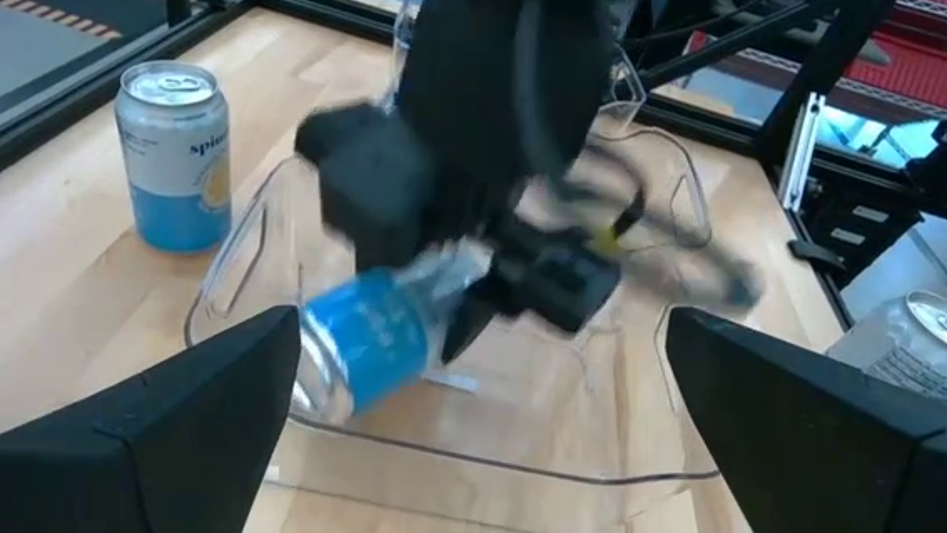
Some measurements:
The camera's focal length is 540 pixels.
If I'm looking into the lens and want the blue-and-white cylindrical metal can @ (169, 99) moved next to the silver can @ (909, 346), do I move it to my left or right?
left

Reading this photo right to left, which comes first, the silver can @ (909, 346) or the blue-and-white cylindrical metal can @ (169, 99)?
the silver can

